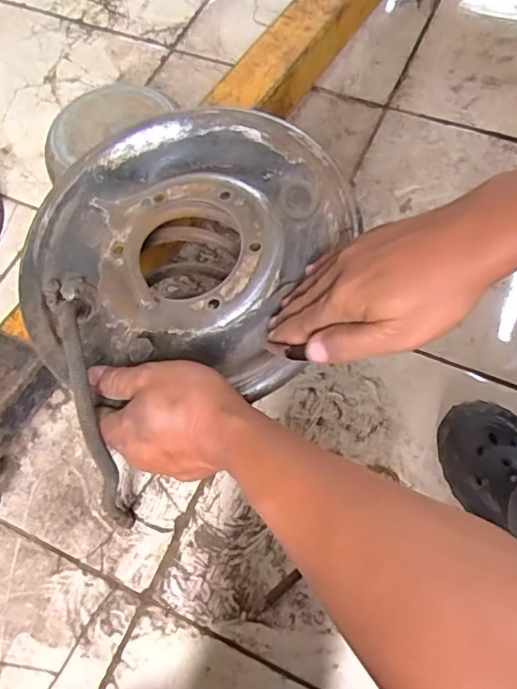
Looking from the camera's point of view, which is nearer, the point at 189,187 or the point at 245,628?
the point at 189,187

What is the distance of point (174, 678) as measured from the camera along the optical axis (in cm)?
55.7

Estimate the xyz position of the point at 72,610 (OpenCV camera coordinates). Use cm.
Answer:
(-20.4, 29.3, 59.1)

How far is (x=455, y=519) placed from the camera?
0.23 m

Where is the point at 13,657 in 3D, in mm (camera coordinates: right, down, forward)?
(-262, 335, 575)

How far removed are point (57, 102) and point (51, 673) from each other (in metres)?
0.83

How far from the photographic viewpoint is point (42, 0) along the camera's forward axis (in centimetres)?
100.4

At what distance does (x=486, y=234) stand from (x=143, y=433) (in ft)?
0.75

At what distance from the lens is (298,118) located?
885 mm

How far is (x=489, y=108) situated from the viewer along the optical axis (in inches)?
34.15

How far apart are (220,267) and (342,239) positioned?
0.564 ft

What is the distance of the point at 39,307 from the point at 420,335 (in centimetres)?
28.8

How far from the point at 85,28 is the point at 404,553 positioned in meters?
1.07

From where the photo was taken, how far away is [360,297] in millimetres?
303

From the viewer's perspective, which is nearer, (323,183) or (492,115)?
(323,183)

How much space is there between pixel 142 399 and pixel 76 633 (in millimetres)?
390

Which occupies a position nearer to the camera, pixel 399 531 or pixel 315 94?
pixel 399 531

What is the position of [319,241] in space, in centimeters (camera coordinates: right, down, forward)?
(4.7, -8.0, 41.7)

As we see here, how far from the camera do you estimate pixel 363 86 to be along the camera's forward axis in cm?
89.7

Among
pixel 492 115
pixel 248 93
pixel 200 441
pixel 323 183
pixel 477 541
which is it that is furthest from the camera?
pixel 492 115

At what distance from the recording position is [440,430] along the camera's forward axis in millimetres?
629

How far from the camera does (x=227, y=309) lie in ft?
1.33

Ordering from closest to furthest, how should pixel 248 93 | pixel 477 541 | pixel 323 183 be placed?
1. pixel 477 541
2. pixel 323 183
3. pixel 248 93
